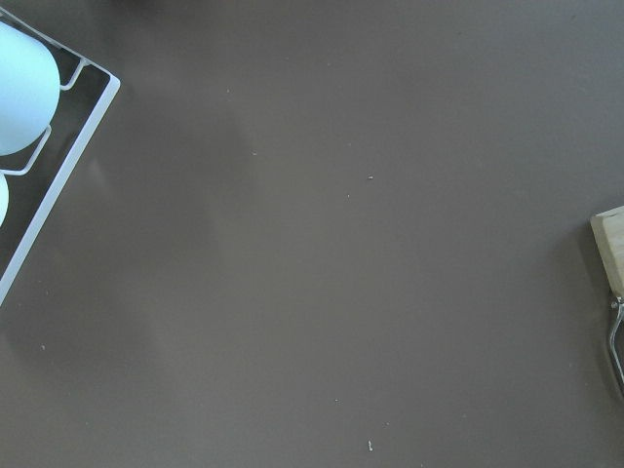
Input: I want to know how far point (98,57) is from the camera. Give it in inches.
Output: It's 13.6 in away.
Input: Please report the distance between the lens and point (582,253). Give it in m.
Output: 0.344 m or so.
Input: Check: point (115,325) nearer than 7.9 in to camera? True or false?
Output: False
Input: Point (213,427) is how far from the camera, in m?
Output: About 0.350 m from the camera.
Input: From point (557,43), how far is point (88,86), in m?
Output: Estimated: 0.356 m.
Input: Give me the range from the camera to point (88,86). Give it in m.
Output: Close to 0.342 m.
